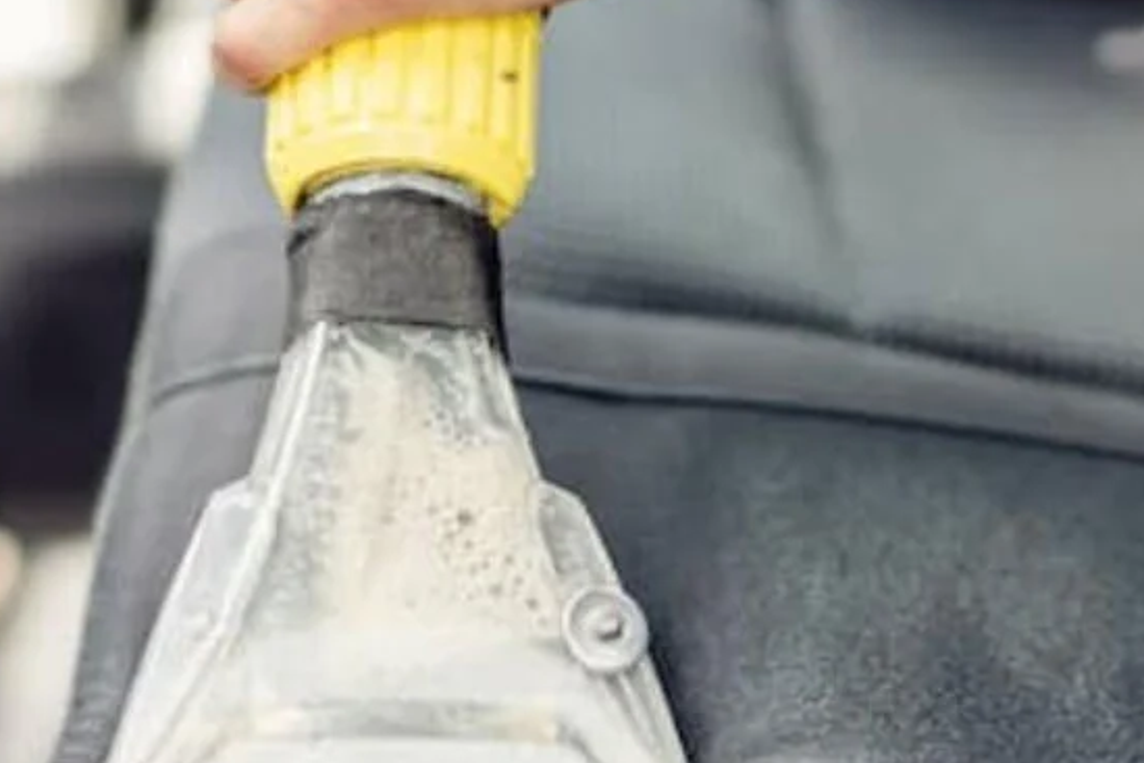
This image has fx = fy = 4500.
### how far away is the upholstery cleaning tool at (398, 479) from the yellow plastic grip at (414, 111)
6.8 cm.

### From where this photo was taken, how far away is the upholstery cleaning tool at (398, 479)?
81.9 cm.

### I'd like the distance from the camera to the yellow plastic grip.
82.4 cm.

### How far away does point (496, 635) sit from the point where this was shot?
80.0 cm.

### depth of point (431, 254)
82.9 cm.

### Taking depth into account, what's the distance between point (431, 254) and point (847, 574)?
10.0 cm.

### From the camera, how far is point (1068, 562)?
86.3 cm.

